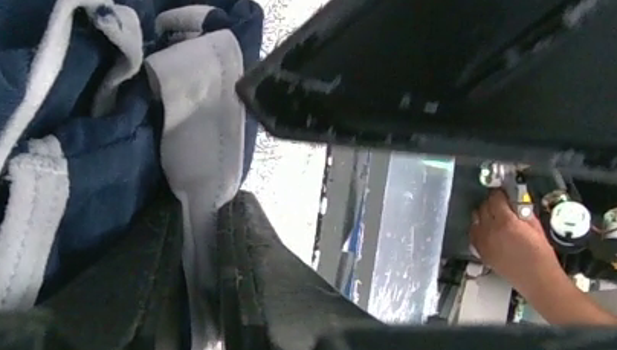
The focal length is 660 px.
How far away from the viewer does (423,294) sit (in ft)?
2.395

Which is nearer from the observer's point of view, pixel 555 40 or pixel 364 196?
pixel 555 40

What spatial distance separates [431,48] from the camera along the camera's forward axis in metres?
0.104

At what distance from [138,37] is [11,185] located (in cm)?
3.3

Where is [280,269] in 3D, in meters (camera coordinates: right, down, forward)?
(-0.004, 0.013, 0.096)

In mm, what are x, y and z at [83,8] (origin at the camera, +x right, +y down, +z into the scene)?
(-34, -25, 95)

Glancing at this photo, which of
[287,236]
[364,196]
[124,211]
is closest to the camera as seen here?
[124,211]

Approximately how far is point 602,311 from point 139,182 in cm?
89.5

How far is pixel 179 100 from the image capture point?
118 millimetres

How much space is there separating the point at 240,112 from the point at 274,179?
104 mm

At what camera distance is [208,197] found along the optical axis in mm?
128

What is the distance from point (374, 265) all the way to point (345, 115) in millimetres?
322

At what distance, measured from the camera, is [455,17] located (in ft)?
0.333

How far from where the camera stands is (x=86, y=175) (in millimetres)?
97

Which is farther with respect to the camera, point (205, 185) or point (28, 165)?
point (205, 185)

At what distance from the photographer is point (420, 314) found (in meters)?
0.746

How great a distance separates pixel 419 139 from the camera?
107 mm

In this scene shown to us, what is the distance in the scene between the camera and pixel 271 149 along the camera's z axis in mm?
221

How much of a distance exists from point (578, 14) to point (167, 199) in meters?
0.077

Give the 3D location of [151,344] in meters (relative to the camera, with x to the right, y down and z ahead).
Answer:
(-0.018, 0.020, 0.076)

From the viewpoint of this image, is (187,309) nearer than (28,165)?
No

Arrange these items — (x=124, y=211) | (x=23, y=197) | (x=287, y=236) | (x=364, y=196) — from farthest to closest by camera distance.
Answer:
(x=364, y=196)
(x=287, y=236)
(x=124, y=211)
(x=23, y=197)

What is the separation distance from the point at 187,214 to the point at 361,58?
0.046 m
